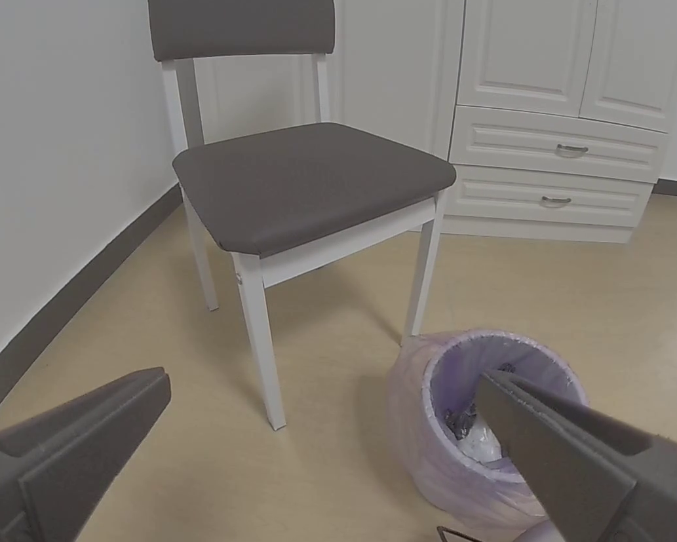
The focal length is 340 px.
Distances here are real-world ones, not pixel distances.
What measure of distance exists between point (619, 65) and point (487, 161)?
1.709 feet

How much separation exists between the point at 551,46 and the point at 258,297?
3.267 ft

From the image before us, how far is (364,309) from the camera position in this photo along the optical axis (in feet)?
2.882

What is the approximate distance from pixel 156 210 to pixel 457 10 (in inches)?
45.89

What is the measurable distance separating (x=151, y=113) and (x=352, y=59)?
0.711m

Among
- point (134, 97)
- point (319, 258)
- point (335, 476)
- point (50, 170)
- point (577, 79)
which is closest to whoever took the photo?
point (319, 258)

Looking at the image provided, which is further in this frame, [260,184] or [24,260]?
[24,260]

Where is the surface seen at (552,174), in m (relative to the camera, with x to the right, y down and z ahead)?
(0.692, -0.285, 0.960)

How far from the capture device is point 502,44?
2.437 ft

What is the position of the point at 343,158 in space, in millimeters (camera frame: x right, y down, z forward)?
(8, -176, 516)

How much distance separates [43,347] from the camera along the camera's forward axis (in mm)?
680

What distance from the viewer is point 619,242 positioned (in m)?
1.090

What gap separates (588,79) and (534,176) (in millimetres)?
344

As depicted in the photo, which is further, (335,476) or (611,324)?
(611,324)

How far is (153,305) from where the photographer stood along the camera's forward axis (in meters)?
0.851

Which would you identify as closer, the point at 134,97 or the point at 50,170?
the point at 50,170

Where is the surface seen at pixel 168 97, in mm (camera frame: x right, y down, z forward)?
(-308, -305, 515)

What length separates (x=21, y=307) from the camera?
24.26 inches

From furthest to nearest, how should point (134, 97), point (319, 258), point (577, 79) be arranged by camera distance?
point (134, 97) > point (577, 79) > point (319, 258)

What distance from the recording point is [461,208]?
1.080 m

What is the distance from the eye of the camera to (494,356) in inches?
19.92

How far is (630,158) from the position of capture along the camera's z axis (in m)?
0.879

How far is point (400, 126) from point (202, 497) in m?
1.002
